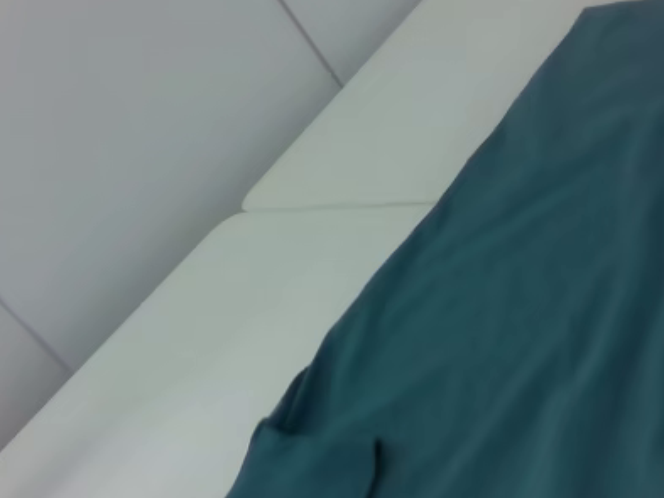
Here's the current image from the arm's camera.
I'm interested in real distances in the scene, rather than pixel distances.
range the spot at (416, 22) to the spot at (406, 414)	56.7 centimeters
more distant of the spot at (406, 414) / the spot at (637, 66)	the spot at (637, 66)
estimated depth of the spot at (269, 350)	68.2 centimeters
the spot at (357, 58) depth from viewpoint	104.2 centimeters
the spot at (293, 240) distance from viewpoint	79.5 centimeters
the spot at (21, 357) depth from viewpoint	90.3 centimeters
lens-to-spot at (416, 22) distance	100.4 centimeters
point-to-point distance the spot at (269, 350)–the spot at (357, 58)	45.0 centimeters
